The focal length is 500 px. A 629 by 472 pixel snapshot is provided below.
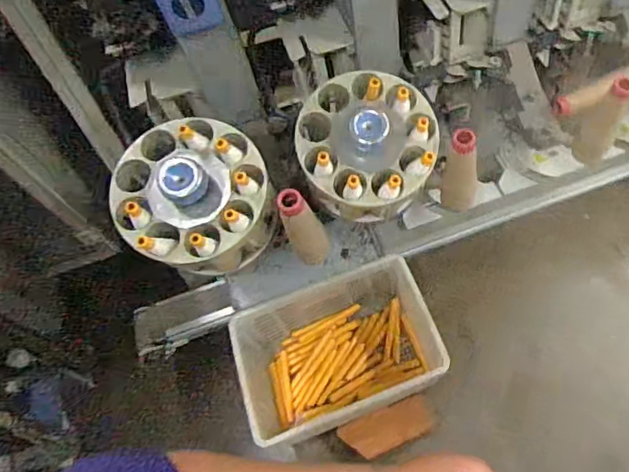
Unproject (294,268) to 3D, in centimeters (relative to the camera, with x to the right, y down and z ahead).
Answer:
(-4.6, 8.8, 145.2)

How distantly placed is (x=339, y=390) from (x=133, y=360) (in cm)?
57.0

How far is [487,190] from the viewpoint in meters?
1.459

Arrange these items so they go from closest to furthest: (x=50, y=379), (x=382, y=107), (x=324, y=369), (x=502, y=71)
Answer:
(x=382, y=107) < (x=502, y=71) < (x=50, y=379) < (x=324, y=369)

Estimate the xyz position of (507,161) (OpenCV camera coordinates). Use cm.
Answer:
(60.7, -23.5, 147.2)

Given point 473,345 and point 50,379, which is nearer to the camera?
point 50,379

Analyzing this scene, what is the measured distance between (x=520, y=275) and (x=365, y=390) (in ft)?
2.153

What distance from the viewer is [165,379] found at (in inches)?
59.64

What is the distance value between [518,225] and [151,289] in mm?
1139

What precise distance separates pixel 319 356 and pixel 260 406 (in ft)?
0.706

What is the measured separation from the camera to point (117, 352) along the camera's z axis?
144.0 centimetres

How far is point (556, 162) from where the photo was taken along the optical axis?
1.411 m

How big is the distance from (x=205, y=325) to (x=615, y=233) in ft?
4.480

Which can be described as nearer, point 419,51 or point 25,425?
point 419,51

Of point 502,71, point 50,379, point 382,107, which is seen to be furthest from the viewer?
point 50,379

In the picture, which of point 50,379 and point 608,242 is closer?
point 50,379

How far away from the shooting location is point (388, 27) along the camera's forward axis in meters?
0.966

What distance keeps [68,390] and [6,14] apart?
899 mm

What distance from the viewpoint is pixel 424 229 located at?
146.1 centimetres

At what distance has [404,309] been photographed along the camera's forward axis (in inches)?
60.75

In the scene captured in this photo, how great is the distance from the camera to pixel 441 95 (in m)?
1.318

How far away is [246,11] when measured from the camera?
0.999 metres

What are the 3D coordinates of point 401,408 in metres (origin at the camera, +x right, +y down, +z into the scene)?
(0.238, 0.449, 1.320)
